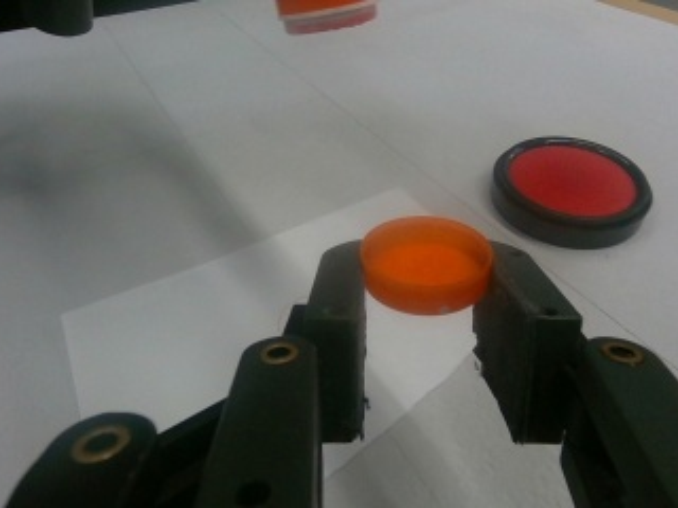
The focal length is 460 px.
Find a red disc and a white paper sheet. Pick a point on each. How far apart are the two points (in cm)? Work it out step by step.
Red disc: at (571, 178), depth ≈ 20.8 cm
White paper sheet: at (157, 339), depth ≈ 16.5 cm
Offset in the image plane ≈ 17.8 cm
Depth offset = 20.8 − 16.5 = 4.3 cm
Total distance = √(offset in the image plane² + depth offset²) = √(17.8² + 4.3²) = 18.3 cm
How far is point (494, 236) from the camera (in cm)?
20.0
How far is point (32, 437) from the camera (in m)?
0.140
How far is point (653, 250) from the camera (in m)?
0.192
